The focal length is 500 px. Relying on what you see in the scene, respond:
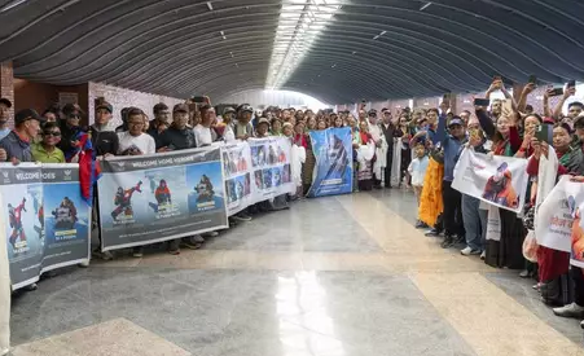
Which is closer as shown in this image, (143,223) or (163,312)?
(163,312)

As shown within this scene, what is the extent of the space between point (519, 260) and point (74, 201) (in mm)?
5151

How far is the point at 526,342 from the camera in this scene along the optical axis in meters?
4.09

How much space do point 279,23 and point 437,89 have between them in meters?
12.7

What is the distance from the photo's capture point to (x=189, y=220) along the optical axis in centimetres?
677

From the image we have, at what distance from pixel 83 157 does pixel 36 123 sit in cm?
63

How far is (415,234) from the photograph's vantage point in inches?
308

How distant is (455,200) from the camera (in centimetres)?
725

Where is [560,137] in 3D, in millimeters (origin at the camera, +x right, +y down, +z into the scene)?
(2582, -398, 5079)

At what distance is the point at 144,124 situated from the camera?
21.3 ft

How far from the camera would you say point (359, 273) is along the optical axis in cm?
575

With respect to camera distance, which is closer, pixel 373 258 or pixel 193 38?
pixel 373 258

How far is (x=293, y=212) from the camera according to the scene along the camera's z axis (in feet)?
31.6

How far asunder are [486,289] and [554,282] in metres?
0.64

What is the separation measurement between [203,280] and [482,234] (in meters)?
3.63

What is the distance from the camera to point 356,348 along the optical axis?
12.6 feet

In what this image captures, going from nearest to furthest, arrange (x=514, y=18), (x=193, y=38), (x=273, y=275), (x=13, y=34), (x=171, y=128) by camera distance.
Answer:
(x=273, y=275) → (x=171, y=128) → (x=13, y=34) → (x=514, y=18) → (x=193, y=38)

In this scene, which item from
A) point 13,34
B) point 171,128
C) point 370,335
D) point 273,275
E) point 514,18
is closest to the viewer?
point 370,335

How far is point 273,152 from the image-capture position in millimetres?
9686

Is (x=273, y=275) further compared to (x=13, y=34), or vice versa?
(x=13, y=34)

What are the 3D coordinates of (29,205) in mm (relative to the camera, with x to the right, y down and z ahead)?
(-2578, 269, 4739)

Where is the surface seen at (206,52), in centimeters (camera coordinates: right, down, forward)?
(-478, -701, 2733)

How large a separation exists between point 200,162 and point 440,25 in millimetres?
17088
